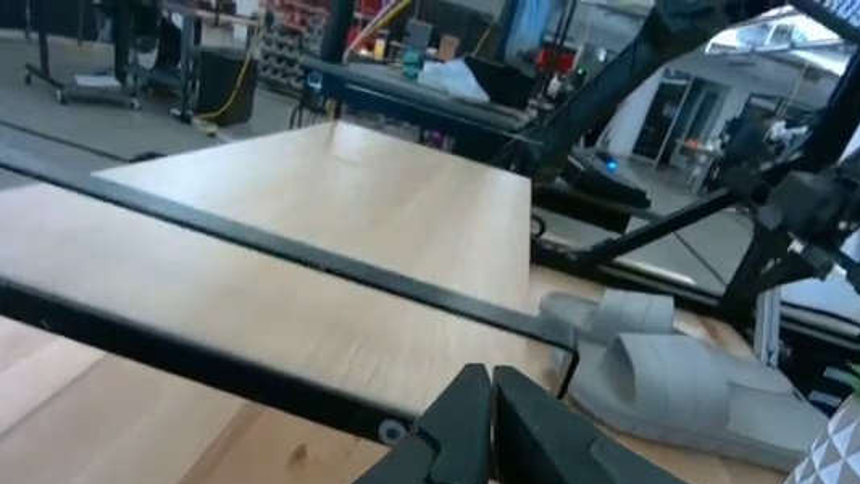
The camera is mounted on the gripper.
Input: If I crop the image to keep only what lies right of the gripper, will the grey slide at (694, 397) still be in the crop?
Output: yes
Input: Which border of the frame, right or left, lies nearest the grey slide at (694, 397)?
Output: right
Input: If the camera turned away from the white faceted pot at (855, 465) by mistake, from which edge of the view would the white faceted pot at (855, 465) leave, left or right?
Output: right
